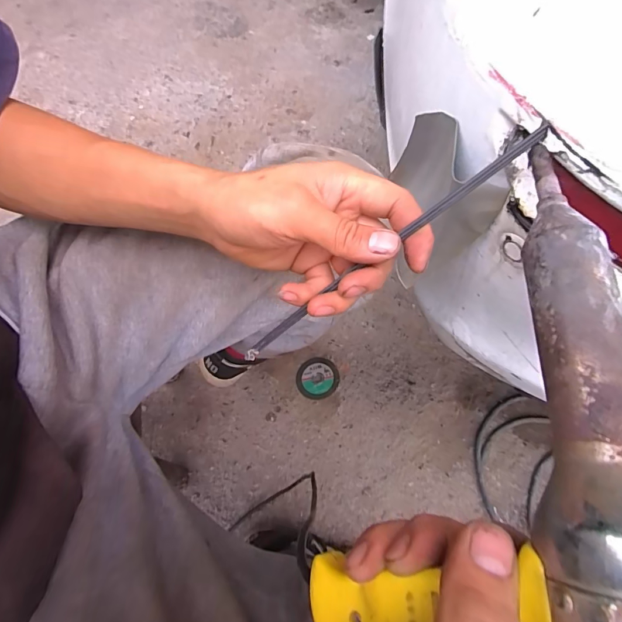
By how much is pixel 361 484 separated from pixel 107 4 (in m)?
1.966

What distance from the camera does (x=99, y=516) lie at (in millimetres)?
284

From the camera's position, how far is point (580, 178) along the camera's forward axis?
0.196 m

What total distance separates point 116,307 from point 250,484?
45.4 cm

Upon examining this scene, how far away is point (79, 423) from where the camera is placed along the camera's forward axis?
32.5 cm

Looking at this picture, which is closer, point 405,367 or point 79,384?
point 79,384

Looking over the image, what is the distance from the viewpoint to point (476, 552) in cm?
13.5

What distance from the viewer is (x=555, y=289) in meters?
0.159

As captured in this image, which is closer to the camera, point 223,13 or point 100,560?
point 100,560

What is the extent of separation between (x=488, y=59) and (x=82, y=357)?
1.212ft

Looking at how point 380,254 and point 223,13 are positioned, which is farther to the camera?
point 223,13

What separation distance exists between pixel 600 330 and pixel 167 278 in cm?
29.9

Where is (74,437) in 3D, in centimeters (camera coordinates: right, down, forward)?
(-20.1, 10.7, 31.9)

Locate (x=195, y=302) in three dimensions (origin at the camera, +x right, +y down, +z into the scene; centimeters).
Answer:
(-10.3, -0.8, 33.5)

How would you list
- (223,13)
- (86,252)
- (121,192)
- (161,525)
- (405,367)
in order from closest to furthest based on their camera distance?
1. (121,192)
2. (161,525)
3. (86,252)
4. (405,367)
5. (223,13)

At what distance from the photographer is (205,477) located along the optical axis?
2.220 feet

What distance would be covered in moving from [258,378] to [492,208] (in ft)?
1.940

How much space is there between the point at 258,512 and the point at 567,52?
682 millimetres

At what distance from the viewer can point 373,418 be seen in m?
0.723

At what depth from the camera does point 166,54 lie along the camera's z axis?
131.6 centimetres

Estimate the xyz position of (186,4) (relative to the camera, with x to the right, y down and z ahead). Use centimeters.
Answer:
(-48.9, -120.2, 148.5)

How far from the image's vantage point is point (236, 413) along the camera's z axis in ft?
2.395

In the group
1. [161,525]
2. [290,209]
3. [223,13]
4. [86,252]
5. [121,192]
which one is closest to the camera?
[290,209]
